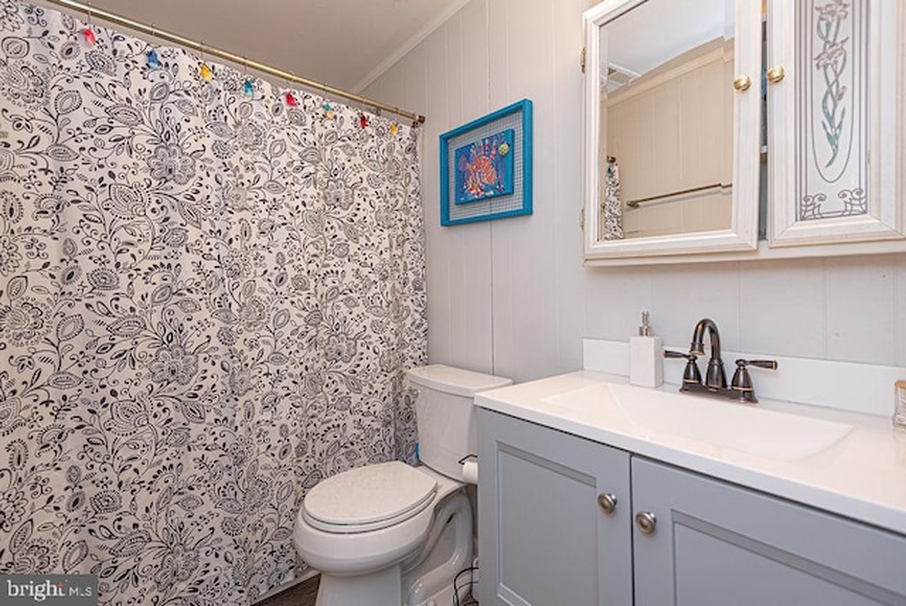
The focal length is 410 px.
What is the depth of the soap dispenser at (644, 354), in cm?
110.2
